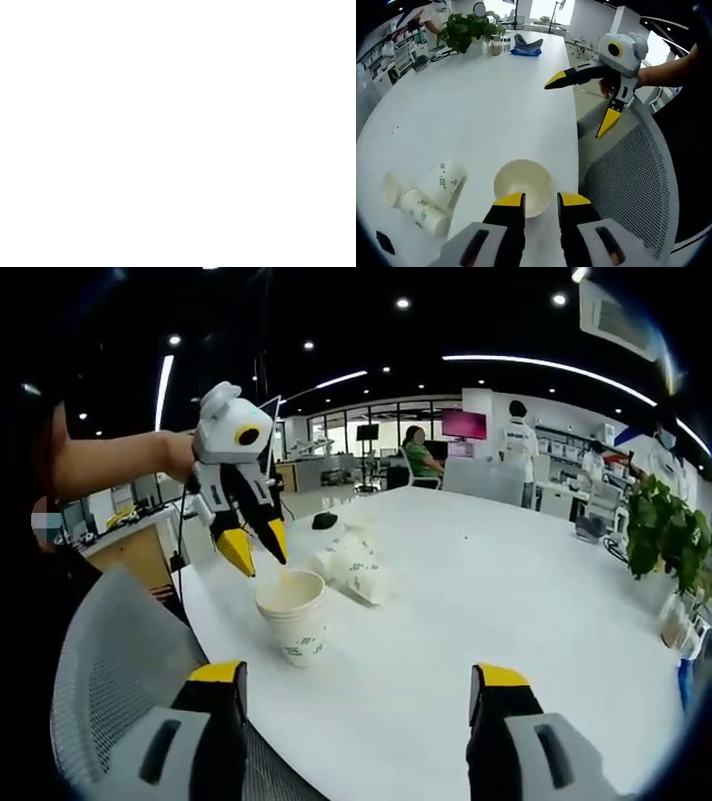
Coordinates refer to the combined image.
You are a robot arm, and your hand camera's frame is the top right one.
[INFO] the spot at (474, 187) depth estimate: 21.2 cm
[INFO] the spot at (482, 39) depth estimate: 54.1 cm
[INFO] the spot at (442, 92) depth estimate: 37.4 cm
